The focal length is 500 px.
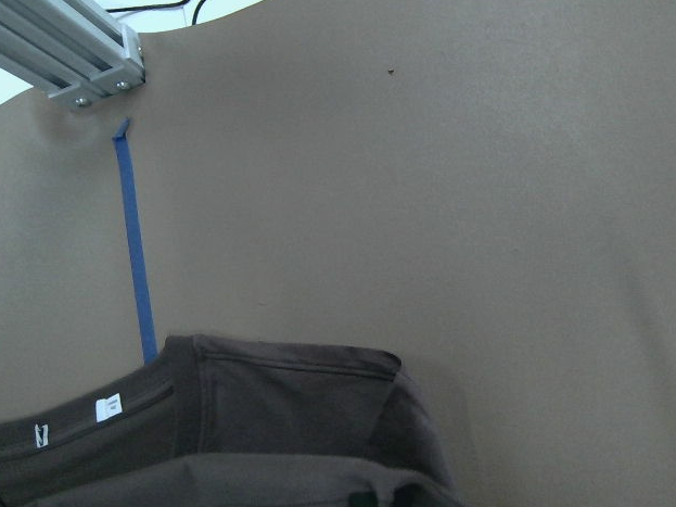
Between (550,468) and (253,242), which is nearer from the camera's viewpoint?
(550,468)

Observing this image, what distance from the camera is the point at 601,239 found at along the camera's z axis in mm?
257

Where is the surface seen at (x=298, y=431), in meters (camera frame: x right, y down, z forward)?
(-0.022, 0.100, 0.281)

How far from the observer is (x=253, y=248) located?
0.308 meters

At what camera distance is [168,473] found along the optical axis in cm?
24.5

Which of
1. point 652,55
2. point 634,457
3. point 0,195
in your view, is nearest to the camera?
point 634,457

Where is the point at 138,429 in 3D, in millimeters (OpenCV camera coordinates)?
(-123, 108, 308)

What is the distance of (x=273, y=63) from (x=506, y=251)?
7.35 inches

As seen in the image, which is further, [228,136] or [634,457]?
[228,136]

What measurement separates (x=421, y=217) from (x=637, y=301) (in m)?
0.116

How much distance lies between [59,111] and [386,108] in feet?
0.786

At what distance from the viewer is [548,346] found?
25.6 centimetres

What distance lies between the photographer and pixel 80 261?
340mm

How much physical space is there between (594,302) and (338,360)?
137 mm

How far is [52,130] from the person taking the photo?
361 millimetres

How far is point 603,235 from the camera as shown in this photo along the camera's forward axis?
25.7cm

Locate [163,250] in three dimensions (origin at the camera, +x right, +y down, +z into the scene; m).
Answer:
(-0.113, -0.002, 0.324)

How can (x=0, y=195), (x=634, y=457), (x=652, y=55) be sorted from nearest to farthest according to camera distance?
(x=634, y=457), (x=652, y=55), (x=0, y=195)

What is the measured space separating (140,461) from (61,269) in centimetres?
14.0

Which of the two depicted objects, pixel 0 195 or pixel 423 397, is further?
pixel 0 195

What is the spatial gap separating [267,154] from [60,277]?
16.7 cm

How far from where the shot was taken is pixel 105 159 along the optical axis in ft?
1.134

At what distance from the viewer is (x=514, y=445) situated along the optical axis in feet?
0.830
